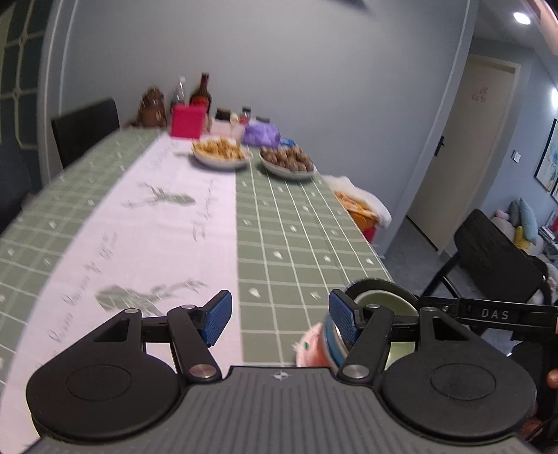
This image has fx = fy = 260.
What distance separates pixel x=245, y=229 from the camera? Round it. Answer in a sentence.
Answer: In camera coordinates, pixel x=245, y=229 has a depth of 20 in.
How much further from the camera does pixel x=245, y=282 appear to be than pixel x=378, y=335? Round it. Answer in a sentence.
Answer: Depth-wise, pixel x=245, y=282 exceeds pixel x=378, y=335 by 12 in.
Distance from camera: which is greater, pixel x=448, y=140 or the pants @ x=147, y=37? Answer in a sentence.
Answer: I'd need a view that shows the pants, and this one doesn't.
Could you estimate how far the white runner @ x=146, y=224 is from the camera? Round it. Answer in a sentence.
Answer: The white runner @ x=146, y=224 has a depth from the camera of 17 in.
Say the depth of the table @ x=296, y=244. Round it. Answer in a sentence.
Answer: The depth of the table @ x=296, y=244 is 20 in.
